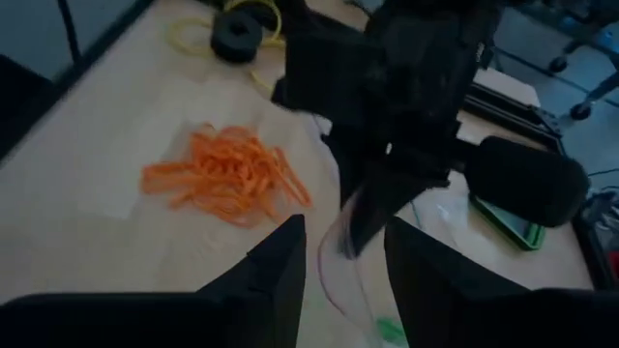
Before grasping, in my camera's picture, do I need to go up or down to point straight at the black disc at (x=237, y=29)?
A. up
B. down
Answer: A
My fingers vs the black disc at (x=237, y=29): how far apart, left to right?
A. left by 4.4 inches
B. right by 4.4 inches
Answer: A
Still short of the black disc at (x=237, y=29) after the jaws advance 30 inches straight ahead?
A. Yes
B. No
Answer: B
